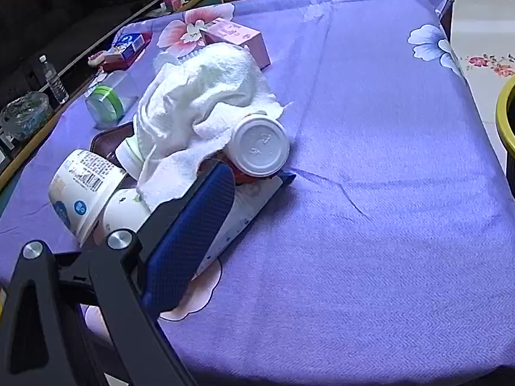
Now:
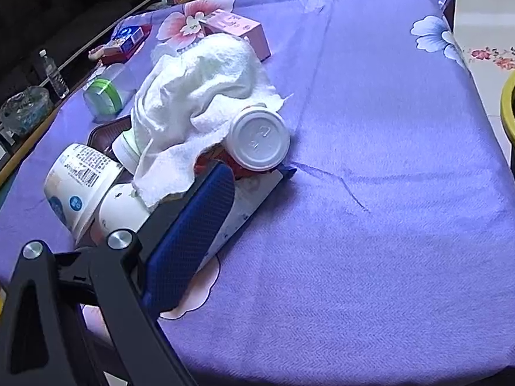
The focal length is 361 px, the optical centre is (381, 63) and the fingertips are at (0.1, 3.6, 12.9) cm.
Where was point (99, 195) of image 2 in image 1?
[103, 200]
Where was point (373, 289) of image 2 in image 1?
[372, 290]
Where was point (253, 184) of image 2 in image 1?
[254, 190]
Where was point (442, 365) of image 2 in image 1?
[439, 364]
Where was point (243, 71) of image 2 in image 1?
[243, 79]
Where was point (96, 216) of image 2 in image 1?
[100, 220]
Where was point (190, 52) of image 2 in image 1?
[192, 61]
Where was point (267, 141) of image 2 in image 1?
[268, 148]
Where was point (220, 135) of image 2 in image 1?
[222, 142]
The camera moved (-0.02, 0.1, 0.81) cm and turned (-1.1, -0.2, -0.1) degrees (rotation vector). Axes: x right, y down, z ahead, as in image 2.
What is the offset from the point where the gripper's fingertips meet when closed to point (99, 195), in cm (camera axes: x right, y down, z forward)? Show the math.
Same point in image 1: (103, 200)
Lens distortion: too large to triangulate
Depth by eye ~ 19.7 cm
Right of the camera ~ -21.5 cm
Down from the camera ~ 10.0 cm
Offset = (right, down, depth) - fingertips = (-21.5, 10.0, 19.7) - (0.1, 3.6, 12.9) = (-21.6, 6.4, 6.8) cm
If I closed now, would that point be between the fingertips? no
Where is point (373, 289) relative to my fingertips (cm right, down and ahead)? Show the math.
Same point in image 1: (372, 290)
Lens distortion: too large to triangulate
Depth by eye ~ 19.5 cm
Right of the camera ~ -0.5 cm
Down from the camera ~ 14.3 cm
Offset = (right, down, depth) - fingertips = (-0.5, 14.3, 19.5) - (0.1, 3.6, 12.9) = (-0.6, 10.7, 6.6) cm
If I closed now, would that point be between the fingertips? no
